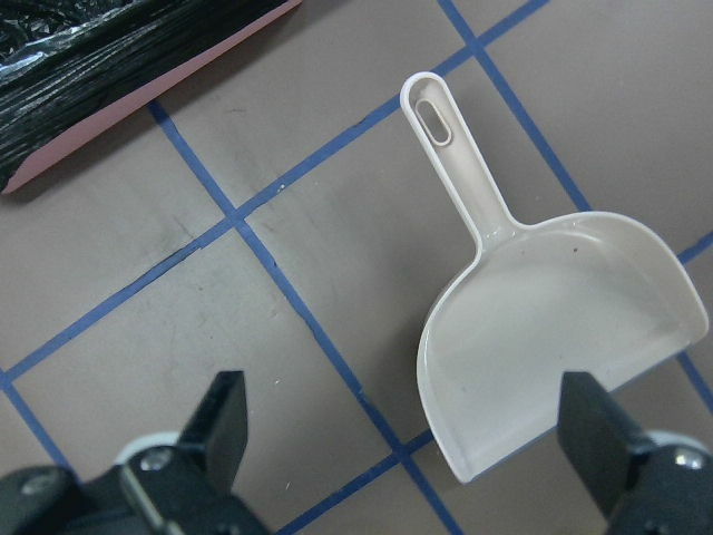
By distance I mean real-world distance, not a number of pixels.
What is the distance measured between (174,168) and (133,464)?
14.16 inches

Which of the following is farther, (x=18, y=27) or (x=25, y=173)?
(x=25, y=173)

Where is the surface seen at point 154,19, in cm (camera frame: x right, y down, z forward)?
(-14.8, -17.7, 36.8)

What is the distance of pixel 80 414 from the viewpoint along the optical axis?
1.377 feet

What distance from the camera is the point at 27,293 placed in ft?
1.368

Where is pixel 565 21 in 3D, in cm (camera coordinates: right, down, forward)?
(16.8, -20.2, 42.4)

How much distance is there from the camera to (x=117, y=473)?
0.323 feet

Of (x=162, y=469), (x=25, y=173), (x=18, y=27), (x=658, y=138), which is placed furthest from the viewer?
(x=658, y=138)

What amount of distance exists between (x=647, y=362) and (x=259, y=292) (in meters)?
0.316

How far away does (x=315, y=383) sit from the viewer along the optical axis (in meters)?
0.423

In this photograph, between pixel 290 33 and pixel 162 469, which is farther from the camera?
pixel 290 33

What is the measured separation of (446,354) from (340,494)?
0.145 meters

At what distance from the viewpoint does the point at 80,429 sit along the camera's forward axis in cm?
42.0

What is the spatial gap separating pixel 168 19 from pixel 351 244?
0.213m

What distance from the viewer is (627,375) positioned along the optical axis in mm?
408

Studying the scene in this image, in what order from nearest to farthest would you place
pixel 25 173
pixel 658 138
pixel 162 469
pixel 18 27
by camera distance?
pixel 162 469 < pixel 18 27 < pixel 25 173 < pixel 658 138

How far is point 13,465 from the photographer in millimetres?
418

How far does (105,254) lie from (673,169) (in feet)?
1.547

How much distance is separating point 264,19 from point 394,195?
0.567ft

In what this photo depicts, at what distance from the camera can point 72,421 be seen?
1.377 ft

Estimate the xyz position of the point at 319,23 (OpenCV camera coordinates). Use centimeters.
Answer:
(-3.4, -19.7, 41.9)

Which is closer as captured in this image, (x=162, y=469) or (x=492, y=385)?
(x=162, y=469)

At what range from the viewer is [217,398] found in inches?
4.80
